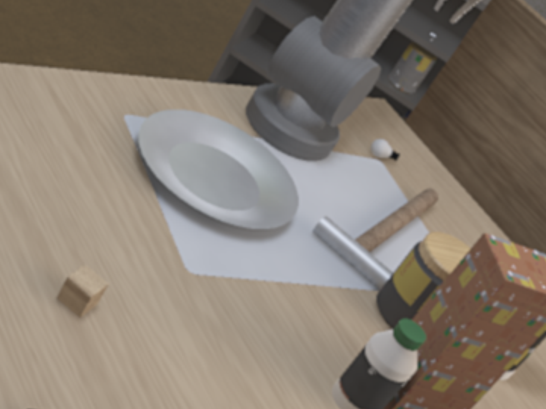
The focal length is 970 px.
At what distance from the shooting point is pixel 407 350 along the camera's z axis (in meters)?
0.962

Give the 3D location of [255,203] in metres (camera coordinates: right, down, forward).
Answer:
(-0.022, -0.001, 1.207)

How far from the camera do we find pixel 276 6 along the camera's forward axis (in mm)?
2421

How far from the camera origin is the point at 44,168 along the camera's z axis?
105.9cm

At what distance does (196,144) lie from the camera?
1244 mm

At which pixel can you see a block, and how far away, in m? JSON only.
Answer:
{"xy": [82, 291], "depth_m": 0.902}

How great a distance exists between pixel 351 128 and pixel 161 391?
0.714 metres

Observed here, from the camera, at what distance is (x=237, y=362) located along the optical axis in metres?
0.978

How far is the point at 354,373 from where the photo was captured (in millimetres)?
989

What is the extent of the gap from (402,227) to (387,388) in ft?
1.278

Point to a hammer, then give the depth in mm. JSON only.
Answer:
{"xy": [373, 237], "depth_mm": 1241}

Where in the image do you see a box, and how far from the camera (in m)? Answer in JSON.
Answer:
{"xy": [476, 332], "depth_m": 0.954}

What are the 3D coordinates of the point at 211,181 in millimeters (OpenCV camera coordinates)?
(-76, -29, 1197)

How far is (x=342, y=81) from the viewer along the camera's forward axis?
128.5 cm

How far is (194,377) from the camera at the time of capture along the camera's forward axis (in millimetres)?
933
